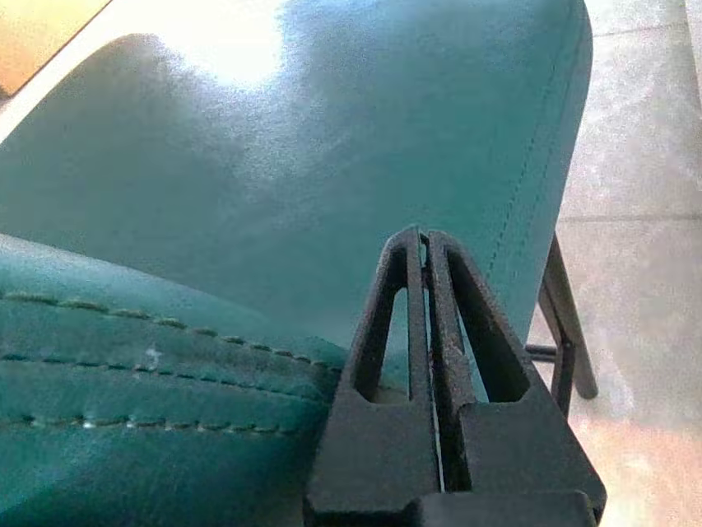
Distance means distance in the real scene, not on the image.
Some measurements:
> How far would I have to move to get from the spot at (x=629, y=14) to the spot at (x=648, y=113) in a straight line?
37.9 cm
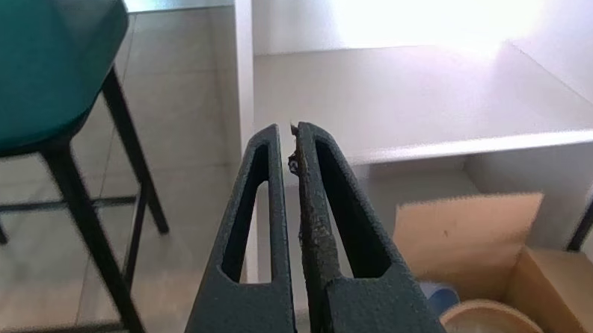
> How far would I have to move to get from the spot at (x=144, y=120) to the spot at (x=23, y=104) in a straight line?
105.0 cm
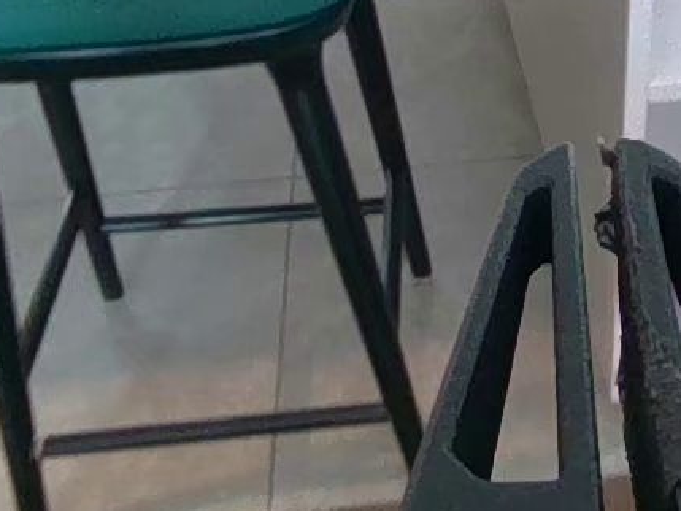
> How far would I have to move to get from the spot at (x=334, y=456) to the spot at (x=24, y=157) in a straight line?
80.3 cm
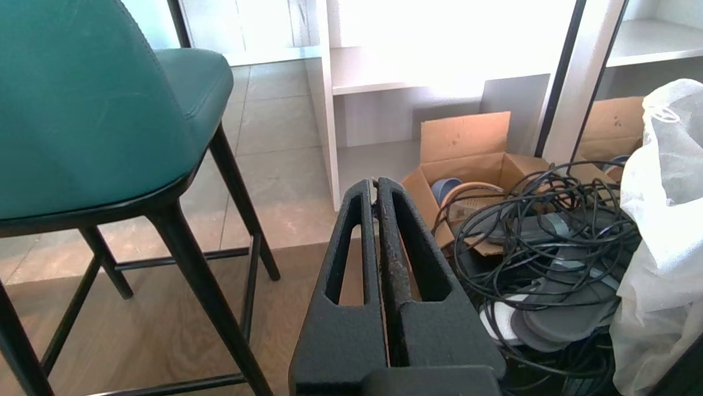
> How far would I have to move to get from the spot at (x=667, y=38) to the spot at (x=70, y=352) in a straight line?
170.7 cm
